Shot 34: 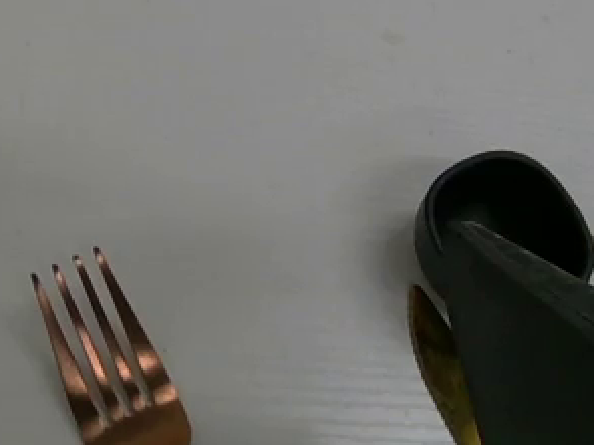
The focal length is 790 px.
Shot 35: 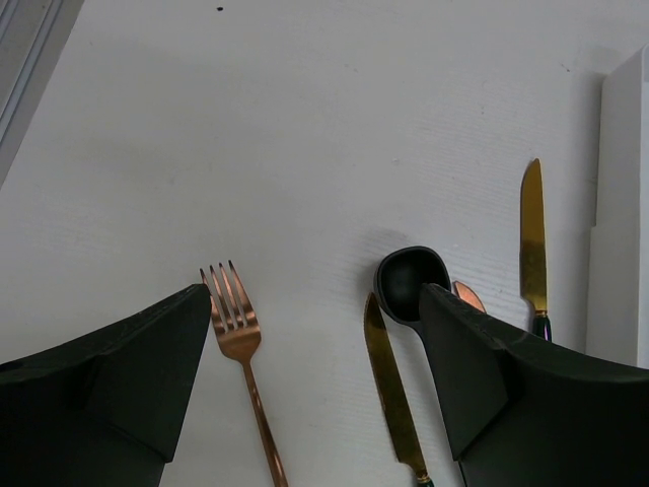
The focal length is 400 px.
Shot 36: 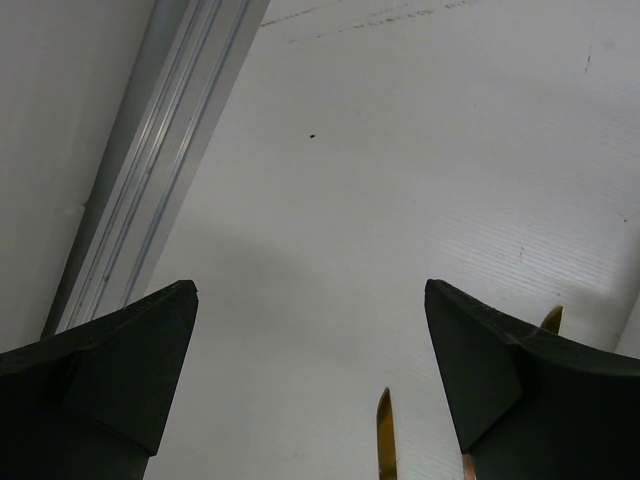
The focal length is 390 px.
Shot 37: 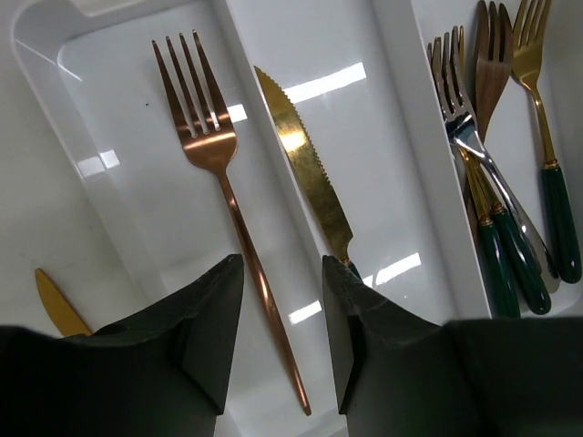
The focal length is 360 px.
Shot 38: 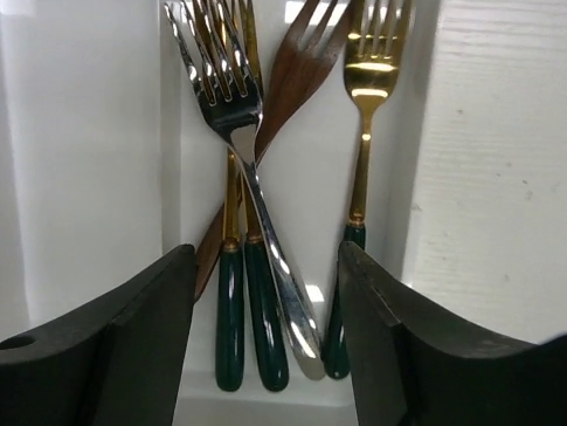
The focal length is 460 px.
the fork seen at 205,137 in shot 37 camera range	17.5 cm
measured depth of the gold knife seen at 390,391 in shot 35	24.9 cm
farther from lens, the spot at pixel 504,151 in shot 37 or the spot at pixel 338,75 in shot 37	the spot at pixel 504,151 in shot 37
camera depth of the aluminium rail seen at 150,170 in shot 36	41.4 cm
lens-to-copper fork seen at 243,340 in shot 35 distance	24.6 cm
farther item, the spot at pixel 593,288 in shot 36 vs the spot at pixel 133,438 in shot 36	the spot at pixel 593,288 in shot 36
